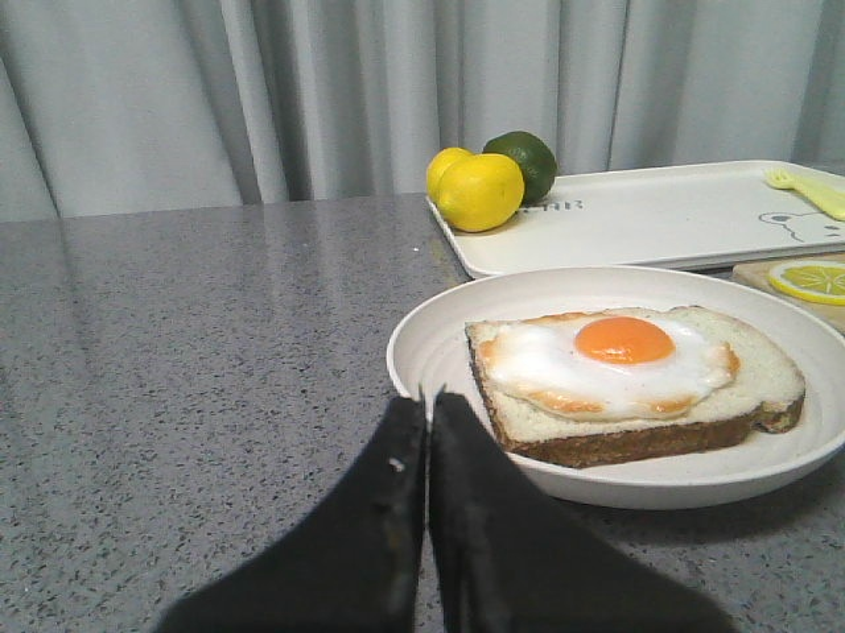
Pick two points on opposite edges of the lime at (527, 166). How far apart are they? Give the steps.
Actual size ≈ 6.7 cm
Edges: (505, 135), (547, 192)
Size in pixels = √((547 − 505)² + (192 − 135)²) = 71 px
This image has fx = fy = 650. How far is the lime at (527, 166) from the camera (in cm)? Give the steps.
Distance from the camera = focal length × actual size / size in pixels = 650 × 6.7 / 71 = 61.3 cm
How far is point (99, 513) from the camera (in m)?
0.244
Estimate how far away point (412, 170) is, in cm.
71.0
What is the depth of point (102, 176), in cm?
67.7
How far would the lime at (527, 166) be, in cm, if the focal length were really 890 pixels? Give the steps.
Distance from the camera = focal length × actual size / size in pixels = 890 × 6.7 / 71 = 84.0 cm
